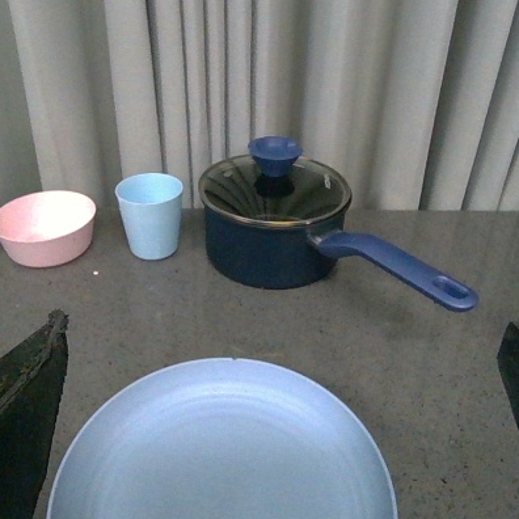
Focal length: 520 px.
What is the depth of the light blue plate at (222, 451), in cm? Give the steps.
Real size ≈ 21.1 cm
Opposite edges: (72, 442), (374, 442)
Size in pixels = 374 - 72 = 302 px
Depth = focal length × real size / size in pixels = 520 × 21.1 / 302 = 36.3 cm
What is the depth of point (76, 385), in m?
0.45
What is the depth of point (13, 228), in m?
0.64
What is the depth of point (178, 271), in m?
0.61
